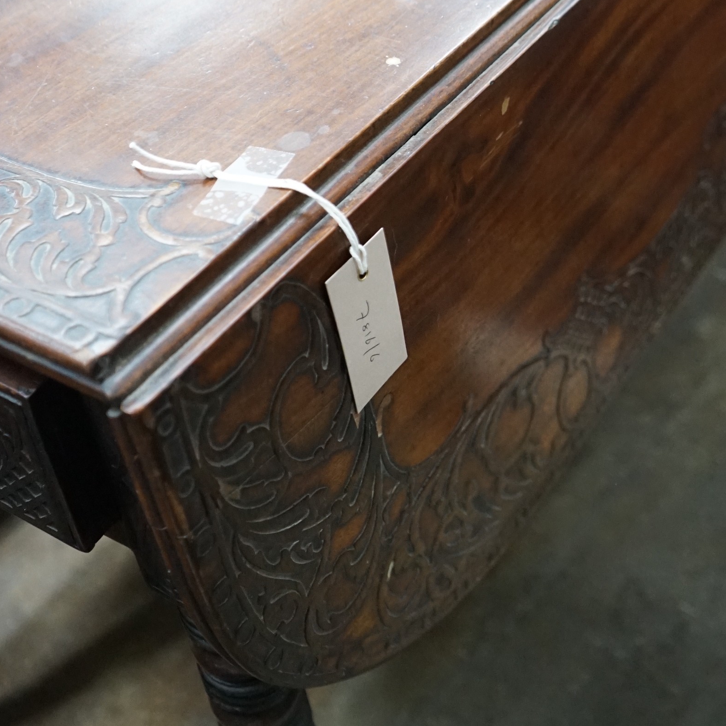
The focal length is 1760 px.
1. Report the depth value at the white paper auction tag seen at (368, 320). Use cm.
92.8
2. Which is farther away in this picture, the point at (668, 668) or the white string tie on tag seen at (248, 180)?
point at (668, 668)
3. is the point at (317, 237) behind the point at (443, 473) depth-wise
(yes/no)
No.
